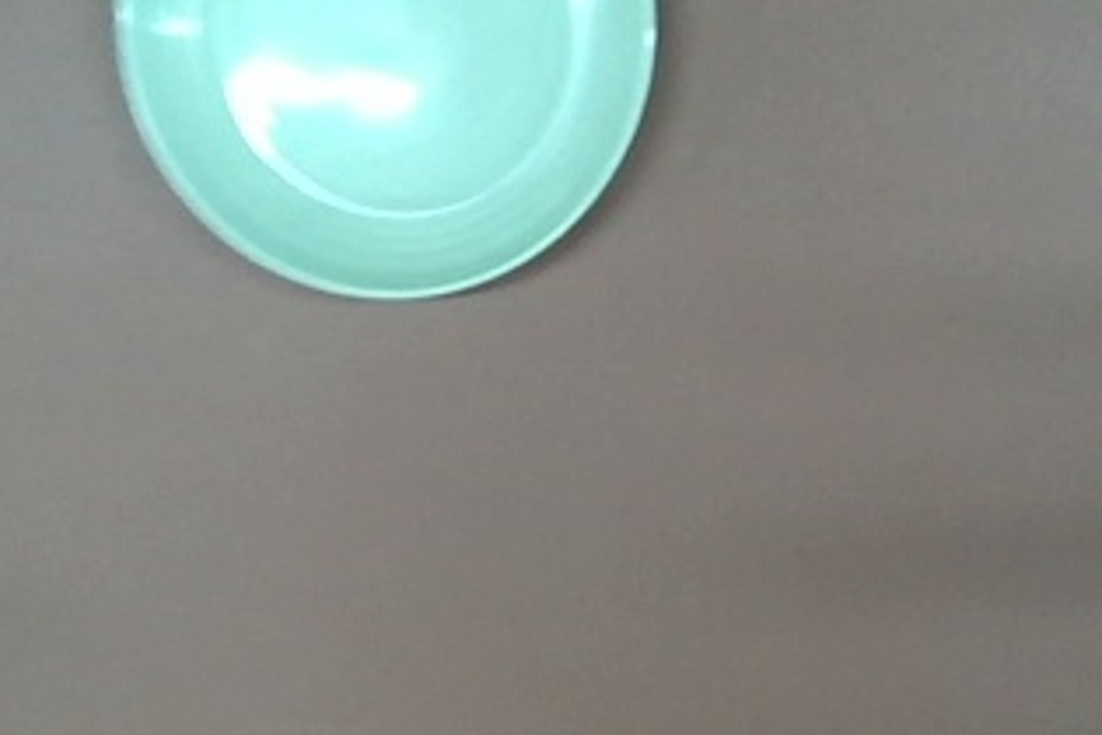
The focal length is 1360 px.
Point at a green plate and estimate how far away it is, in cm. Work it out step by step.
Location: (393, 22)
Edges: (117, 17), (655, 17)
Span in pixels = 655 - 117 = 538 px
Real span ≈ 20.1 cm
Depth = focal length * real span / span in pixels = 1360 * 20.1 / 538 = 50.8 cm
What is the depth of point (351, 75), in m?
0.528
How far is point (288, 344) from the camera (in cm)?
55.6
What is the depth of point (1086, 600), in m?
0.579
